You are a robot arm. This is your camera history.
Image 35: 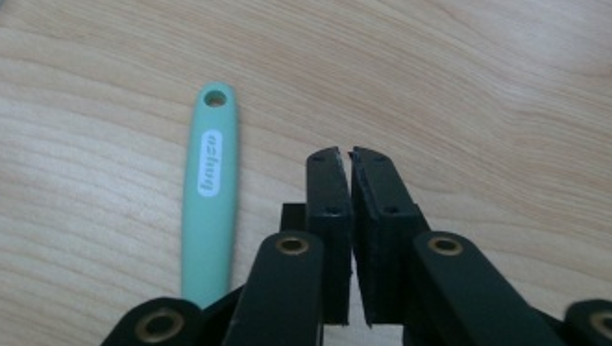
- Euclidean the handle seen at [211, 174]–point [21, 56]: 9.2 cm
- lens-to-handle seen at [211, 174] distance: 13.3 cm
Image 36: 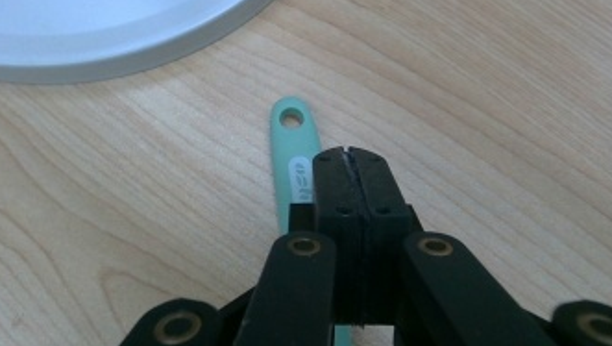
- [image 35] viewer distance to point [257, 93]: 15.7 cm
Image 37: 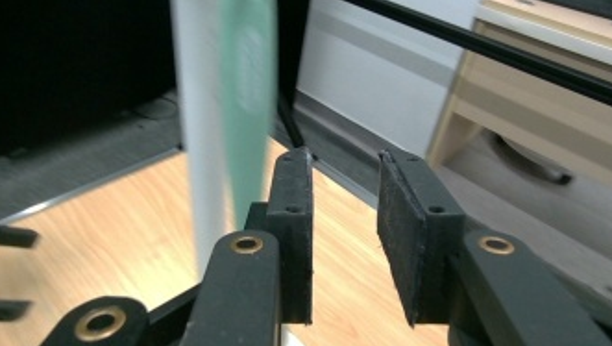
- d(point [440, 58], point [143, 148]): 120.9 cm
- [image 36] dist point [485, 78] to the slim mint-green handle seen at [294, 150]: 7.7 cm
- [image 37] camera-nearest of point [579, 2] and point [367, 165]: point [579, 2]
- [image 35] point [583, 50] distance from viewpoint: 18.8 cm
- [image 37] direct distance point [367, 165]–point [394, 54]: 48.2 cm
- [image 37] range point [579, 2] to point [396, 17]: 70.0 cm
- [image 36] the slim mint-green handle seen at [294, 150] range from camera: 13.1 cm
